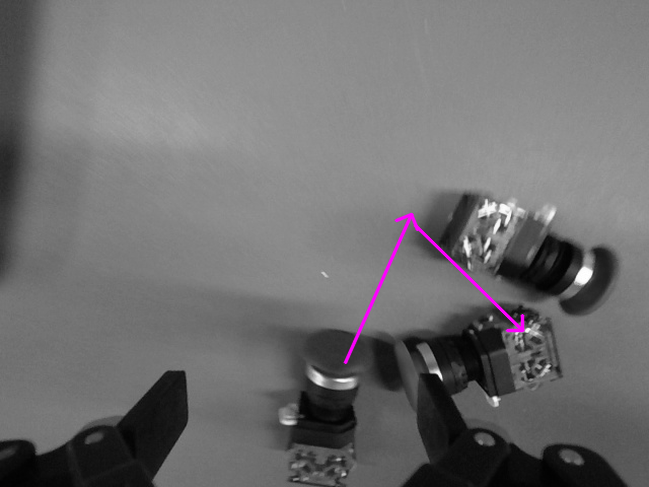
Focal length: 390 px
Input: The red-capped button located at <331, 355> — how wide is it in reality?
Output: 38 millimetres.
